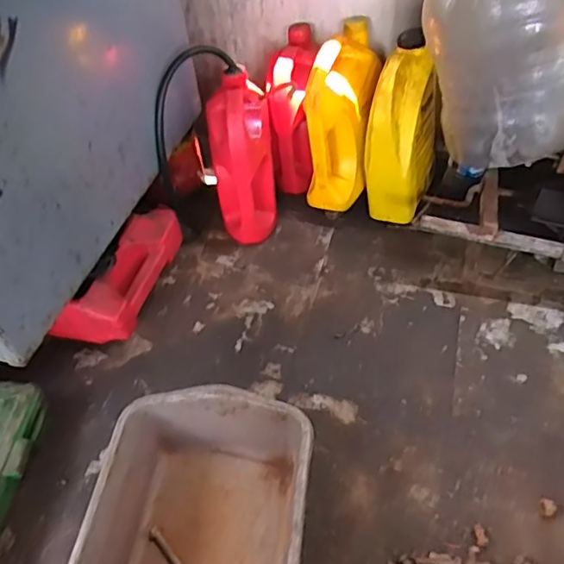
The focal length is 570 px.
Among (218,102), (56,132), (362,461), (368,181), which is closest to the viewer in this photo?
(56,132)

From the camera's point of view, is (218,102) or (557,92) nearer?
(557,92)

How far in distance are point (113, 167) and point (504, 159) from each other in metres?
0.603

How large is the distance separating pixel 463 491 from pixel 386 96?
645 mm

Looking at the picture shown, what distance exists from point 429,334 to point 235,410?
14.96 inches

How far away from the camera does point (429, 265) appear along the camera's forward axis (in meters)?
1.085

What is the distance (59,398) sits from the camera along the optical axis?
0.944 meters

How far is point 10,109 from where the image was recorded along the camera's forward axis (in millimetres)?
663

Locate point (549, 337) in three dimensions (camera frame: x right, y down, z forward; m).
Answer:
(0.447, 0.093, 0.955)

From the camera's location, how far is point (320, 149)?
41.78 inches

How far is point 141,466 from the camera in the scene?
0.796 m

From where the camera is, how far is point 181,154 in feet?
3.752

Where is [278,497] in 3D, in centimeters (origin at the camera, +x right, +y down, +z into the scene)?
(-0.5, 30.2, 80.2)

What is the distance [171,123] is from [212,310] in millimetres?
345

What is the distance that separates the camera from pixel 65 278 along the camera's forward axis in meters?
0.814

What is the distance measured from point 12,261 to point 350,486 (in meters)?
0.546

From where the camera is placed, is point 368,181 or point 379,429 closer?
point 379,429

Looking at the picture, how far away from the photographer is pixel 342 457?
2.765 feet

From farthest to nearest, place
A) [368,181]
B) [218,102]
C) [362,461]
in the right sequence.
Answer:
[368,181], [218,102], [362,461]

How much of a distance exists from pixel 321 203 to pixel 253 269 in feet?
0.614

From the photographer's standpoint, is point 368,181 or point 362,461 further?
point 368,181

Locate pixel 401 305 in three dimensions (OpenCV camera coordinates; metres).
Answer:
(0.214, 0.043, 1.026)

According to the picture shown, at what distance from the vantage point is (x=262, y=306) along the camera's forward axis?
1050mm
